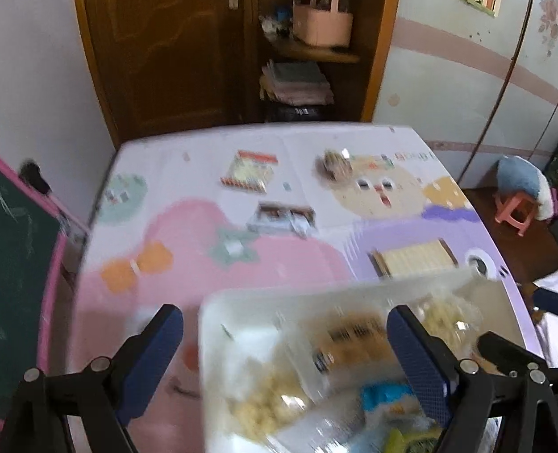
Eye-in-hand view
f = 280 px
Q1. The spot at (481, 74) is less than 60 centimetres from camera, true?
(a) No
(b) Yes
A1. (a) No

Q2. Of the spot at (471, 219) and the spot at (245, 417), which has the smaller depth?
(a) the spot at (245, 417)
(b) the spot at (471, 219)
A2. (a) the spot at (245, 417)

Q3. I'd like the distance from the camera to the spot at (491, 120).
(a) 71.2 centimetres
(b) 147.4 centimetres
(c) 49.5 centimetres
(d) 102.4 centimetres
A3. (d) 102.4 centimetres

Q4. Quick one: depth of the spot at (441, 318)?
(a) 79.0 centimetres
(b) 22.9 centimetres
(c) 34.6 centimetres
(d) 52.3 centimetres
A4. (b) 22.9 centimetres

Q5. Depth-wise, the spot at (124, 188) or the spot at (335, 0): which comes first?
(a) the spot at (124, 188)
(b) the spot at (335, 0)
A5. (a) the spot at (124, 188)

